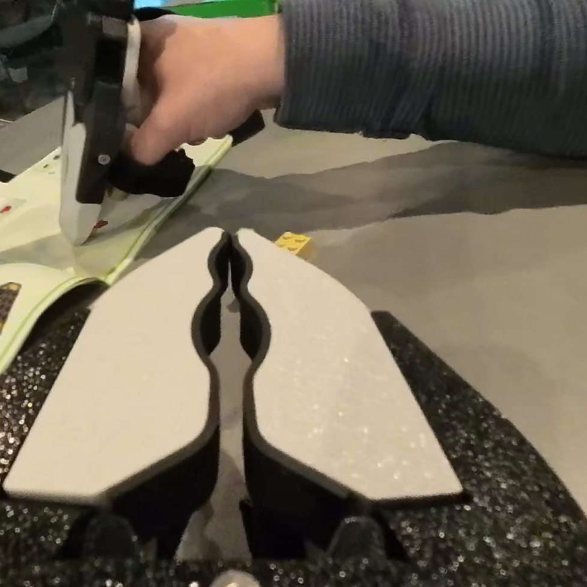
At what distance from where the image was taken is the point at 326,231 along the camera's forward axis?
0.903 ft

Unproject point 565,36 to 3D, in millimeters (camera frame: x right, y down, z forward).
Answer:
(124, -122, 239)

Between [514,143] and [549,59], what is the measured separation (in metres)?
0.045

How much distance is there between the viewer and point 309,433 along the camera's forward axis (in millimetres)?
74

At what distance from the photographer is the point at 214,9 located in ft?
1.382

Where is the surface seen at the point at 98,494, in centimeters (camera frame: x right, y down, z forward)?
(-2.6, 2.6, 6.2)

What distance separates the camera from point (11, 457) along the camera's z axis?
6.4 cm

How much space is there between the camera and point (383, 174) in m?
0.310

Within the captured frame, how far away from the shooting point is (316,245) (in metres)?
0.267

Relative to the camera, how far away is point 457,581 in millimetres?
60

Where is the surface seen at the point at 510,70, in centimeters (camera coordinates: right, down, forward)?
(10.3, -11.0, 24.6)

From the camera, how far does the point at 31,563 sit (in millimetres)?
54

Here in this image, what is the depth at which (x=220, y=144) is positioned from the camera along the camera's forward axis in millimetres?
368
